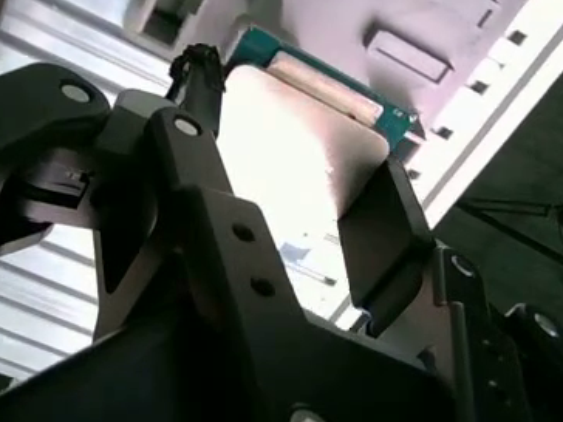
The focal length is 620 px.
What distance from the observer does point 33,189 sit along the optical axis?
0.102 m

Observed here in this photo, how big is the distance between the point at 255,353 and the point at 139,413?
0.047 ft

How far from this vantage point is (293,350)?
7.5 cm

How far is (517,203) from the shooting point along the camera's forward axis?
4.250ft

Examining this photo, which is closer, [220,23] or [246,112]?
[246,112]

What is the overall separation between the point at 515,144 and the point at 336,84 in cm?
135.2

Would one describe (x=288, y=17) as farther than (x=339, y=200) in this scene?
Yes

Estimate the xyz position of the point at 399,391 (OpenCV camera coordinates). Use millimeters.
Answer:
(16, 25, 87)

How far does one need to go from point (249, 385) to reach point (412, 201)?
3.34 inches

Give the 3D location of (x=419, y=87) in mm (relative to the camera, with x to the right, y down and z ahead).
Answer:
(93, -84, 414)

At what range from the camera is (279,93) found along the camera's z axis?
5.48 inches

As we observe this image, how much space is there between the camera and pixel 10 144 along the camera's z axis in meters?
0.087

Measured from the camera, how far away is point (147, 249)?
98 mm

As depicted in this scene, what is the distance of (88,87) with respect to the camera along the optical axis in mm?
108

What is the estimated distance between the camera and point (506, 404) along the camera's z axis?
0.288 ft

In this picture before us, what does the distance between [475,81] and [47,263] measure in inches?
14.43

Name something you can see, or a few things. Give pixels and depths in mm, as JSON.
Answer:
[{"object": "cpu", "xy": [300, 141], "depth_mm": 147}]

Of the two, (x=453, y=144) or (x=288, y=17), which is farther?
(x=453, y=144)
